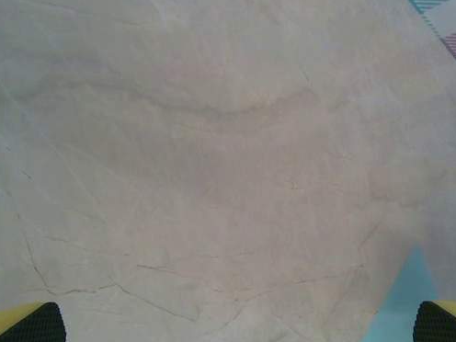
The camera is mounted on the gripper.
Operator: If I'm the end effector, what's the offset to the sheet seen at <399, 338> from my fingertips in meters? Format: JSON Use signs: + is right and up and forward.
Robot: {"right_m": 0.186, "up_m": -0.263, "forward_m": 0.218}
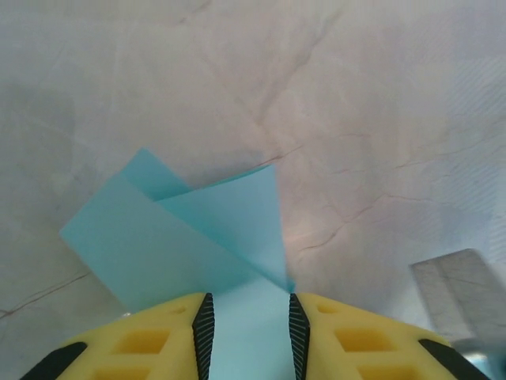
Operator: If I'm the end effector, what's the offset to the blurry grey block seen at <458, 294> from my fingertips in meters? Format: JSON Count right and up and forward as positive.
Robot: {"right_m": 0.065, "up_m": 0.001, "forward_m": 0.004}
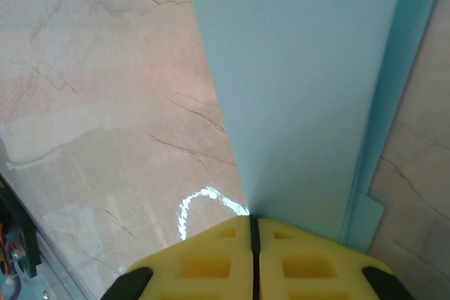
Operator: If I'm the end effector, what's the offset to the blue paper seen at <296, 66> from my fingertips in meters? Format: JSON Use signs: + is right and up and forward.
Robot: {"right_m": 0.009, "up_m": 0.050, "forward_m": 0.002}
